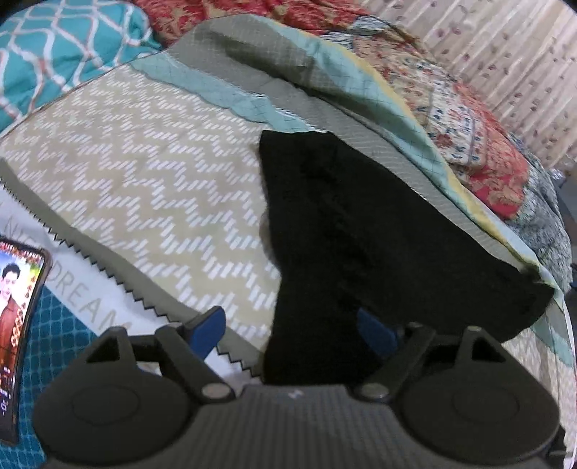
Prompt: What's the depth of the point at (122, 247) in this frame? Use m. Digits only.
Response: 0.177

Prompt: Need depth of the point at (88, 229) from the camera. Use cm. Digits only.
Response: 17.1

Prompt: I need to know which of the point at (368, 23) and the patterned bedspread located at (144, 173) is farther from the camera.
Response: point at (368, 23)

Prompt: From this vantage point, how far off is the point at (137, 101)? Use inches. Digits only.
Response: 11.1

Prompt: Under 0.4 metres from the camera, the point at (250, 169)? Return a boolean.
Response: True

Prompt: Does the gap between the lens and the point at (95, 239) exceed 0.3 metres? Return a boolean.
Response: False

